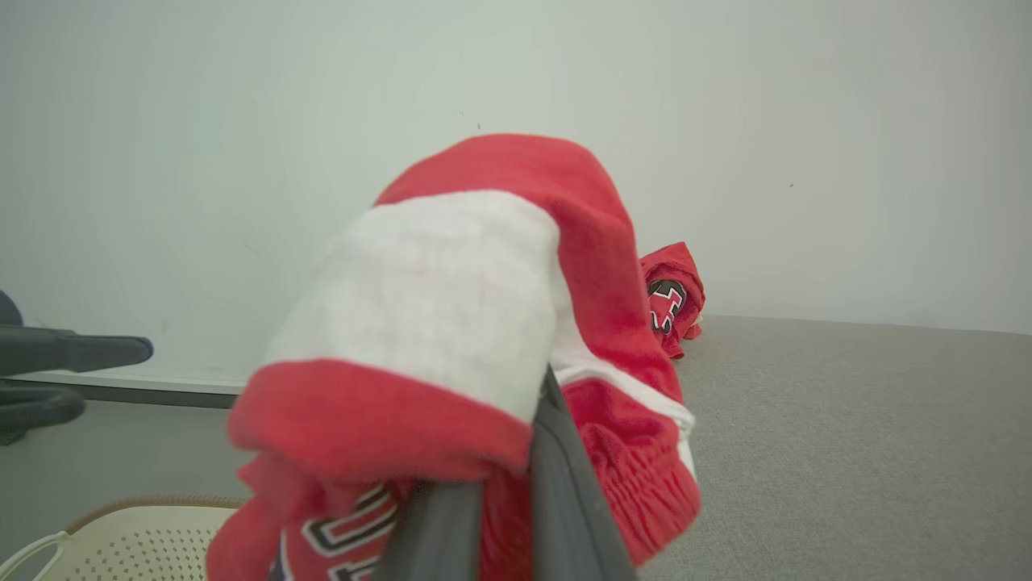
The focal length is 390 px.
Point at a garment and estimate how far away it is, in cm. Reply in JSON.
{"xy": [667, 265], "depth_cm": 42.4}
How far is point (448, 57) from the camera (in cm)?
58.6
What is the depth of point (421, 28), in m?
0.569
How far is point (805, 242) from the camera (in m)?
0.720
